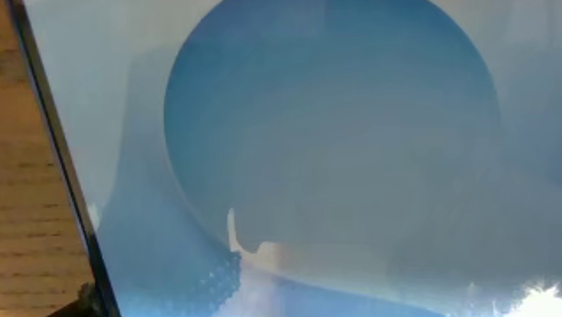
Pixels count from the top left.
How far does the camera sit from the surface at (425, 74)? 7.4 centimetres
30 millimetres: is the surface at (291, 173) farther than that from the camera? Yes
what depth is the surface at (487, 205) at 8.0 centimetres
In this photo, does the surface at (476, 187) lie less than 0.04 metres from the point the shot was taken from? No
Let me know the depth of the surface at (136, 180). 8.8 centimetres
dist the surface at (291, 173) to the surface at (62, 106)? 3.3 centimetres
